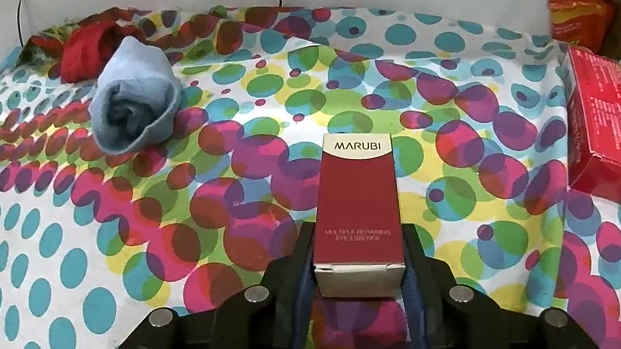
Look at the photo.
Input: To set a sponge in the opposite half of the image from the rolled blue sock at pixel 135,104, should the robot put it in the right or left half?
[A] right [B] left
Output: [A]
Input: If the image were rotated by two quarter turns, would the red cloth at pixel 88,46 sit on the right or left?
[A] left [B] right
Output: [B]
